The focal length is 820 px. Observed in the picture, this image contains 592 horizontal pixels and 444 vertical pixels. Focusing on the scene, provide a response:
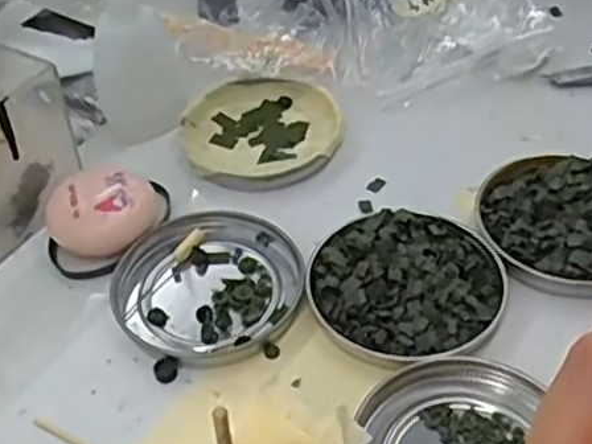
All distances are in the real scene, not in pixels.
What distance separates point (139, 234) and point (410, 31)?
192 mm

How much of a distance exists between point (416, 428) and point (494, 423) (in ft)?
0.091

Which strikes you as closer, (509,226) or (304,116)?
(509,226)

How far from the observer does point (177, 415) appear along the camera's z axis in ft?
1.002

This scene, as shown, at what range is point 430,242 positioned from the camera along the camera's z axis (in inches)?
13.58

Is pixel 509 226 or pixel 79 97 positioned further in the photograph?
pixel 79 97

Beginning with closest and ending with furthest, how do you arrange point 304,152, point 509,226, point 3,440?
1. point 3,440
2. point 509,226
3. point 304,152

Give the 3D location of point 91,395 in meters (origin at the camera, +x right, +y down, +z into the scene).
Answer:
(-0.079, 0.068, 0.314)

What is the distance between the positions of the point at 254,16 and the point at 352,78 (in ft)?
0.249

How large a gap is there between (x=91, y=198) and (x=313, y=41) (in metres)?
0.167

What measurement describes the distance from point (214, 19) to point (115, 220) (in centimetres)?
16.9

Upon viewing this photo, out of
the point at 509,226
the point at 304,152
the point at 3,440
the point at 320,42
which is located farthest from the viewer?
the point at 320,42

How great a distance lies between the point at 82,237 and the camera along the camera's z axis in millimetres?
354

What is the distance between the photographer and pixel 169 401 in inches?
12.22

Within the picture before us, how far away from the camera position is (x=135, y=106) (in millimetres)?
414

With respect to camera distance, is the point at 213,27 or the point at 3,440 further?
the point at 213,27

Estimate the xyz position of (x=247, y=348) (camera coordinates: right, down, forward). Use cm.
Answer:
(-1.9, 5.0, 32.3)

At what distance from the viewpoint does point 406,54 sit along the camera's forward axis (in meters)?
0.444

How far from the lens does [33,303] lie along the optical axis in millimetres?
349

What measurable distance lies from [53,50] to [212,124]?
124mm

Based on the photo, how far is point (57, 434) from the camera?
0.303 m

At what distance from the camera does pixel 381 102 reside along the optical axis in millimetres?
433

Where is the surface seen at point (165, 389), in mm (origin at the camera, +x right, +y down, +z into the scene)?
(-50, 65, 314)
